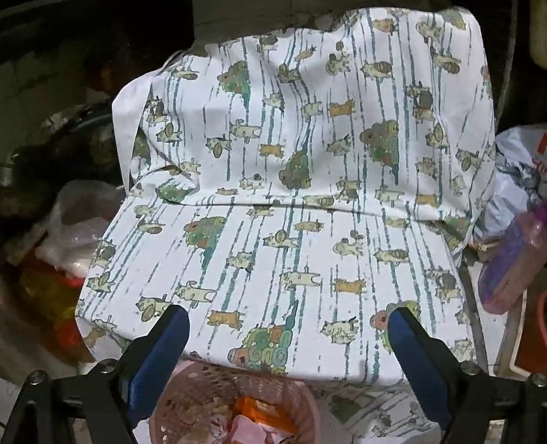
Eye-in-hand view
Question: Estimate the camera's range to the purple bottle. Answer "absent" if you can't see it.
Answer: 14.0 in

Question: The surface at (115, 121) — depth?
Answer: 17.8 in

Question: How far would I have to move to get from the surface at (379, 212) to the trash seen at (241, 434) in a straight line? Answer "absent" if you can't see it.
Answer: 17.1 in

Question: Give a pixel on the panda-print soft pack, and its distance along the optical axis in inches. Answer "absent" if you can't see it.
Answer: absent

